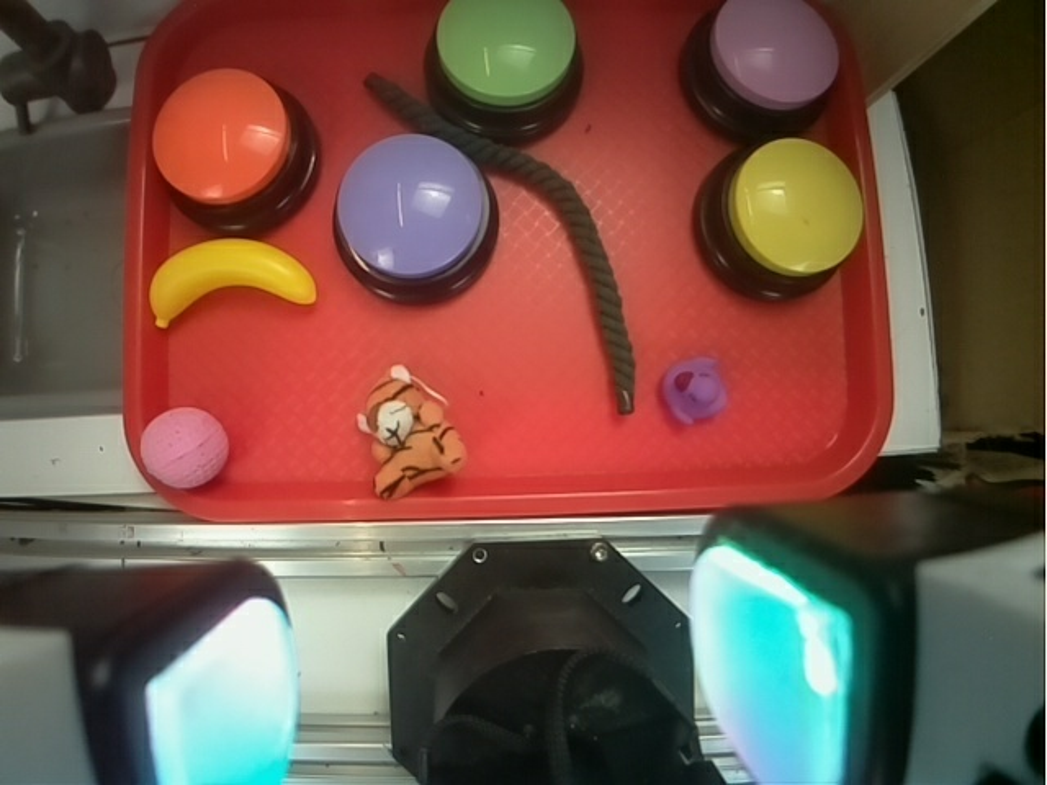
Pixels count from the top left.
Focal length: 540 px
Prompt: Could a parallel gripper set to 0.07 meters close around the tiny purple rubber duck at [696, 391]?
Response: Yes.

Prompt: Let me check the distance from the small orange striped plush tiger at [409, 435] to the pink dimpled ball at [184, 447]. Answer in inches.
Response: 4.6 inches.

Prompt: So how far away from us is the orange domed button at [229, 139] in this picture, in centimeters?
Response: 26.7 centimeters.

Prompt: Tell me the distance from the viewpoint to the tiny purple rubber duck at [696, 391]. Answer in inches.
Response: 11.1 inches.

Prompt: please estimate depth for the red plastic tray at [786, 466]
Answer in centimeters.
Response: 29.9 centimeters.

